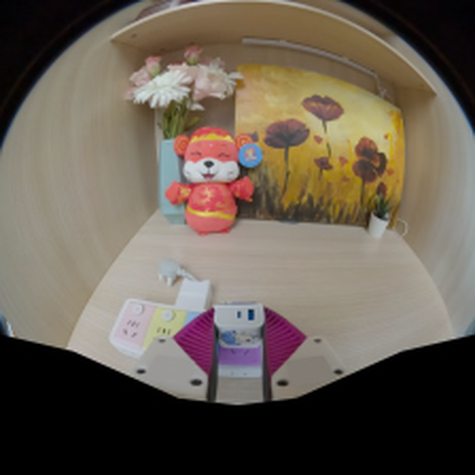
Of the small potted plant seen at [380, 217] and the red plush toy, the red plush toy is taller.
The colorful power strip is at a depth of 0.183m.
